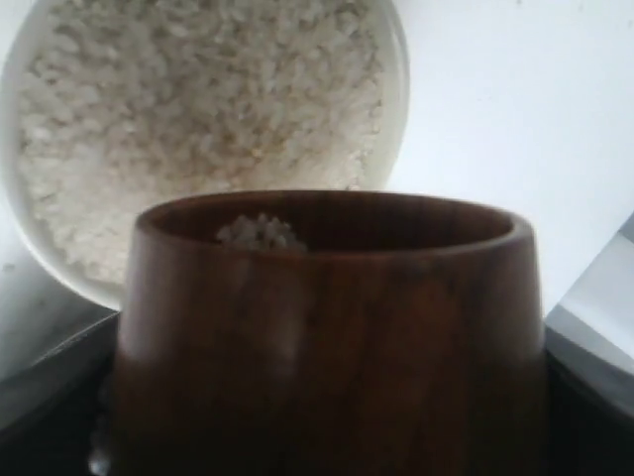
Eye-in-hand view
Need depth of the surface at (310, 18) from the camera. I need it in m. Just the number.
0.139
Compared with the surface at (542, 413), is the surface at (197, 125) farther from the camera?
Yep
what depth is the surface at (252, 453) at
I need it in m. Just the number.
0.065
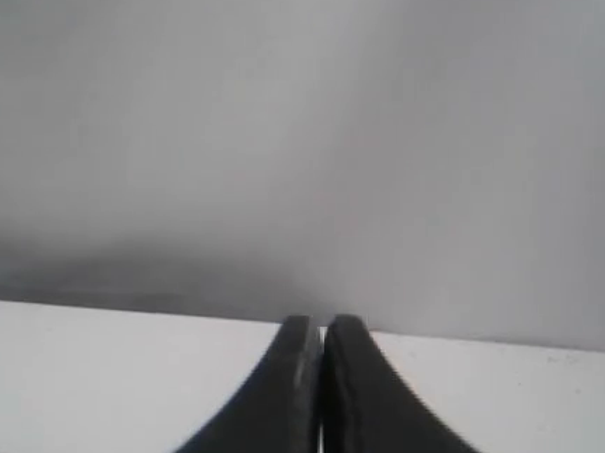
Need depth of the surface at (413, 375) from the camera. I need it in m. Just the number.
0.572
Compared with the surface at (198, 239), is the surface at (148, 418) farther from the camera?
Nope
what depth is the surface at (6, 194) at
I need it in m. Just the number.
0.675
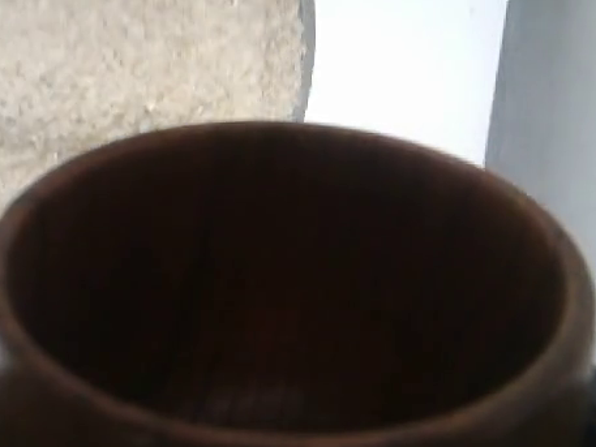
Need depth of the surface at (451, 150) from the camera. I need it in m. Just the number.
0.422
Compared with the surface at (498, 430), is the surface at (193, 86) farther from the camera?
Yep
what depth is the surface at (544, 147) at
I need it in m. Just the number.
0.464
